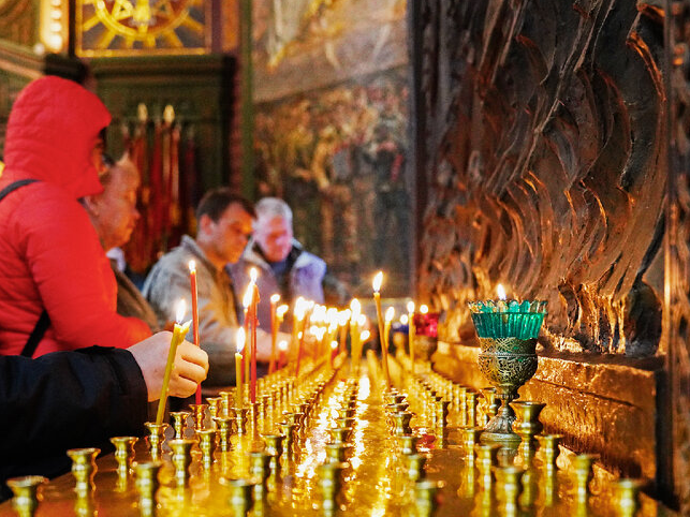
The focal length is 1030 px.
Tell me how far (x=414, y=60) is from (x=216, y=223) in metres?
1.40

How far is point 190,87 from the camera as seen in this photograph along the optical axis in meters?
13.9

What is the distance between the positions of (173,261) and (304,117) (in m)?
8.03

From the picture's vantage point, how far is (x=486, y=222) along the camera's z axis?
3160mm

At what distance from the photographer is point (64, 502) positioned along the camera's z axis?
126 centimetres

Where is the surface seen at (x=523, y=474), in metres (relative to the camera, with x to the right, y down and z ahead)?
(0.21, 0.25, 1.26)

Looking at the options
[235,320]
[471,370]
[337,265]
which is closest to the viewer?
[471,370]

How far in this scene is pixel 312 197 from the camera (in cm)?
1269

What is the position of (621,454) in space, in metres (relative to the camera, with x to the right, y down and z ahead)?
(0.37, 0.27, 1.47)

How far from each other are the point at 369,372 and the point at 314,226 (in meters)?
9.16

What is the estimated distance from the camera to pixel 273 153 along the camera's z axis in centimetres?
1329

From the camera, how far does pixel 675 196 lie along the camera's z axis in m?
1.27

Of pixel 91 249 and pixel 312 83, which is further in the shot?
pixel 312 83

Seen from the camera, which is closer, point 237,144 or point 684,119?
point 684,119

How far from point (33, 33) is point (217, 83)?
2719 millimetres

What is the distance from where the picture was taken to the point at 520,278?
2.60 metres

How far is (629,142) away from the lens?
1.77 m

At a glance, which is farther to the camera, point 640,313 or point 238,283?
point 238,283

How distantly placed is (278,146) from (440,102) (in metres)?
9.25

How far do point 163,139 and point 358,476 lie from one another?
12.6m

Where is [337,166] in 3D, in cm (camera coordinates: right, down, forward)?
(-9, -109, 1234)

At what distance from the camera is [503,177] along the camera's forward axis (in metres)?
2.75

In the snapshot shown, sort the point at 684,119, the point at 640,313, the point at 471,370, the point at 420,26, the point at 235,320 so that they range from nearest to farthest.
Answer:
the point at 684,119 → the point at 640,313 → the point at 471,370 → the point at 420,26 → the point at 235,320
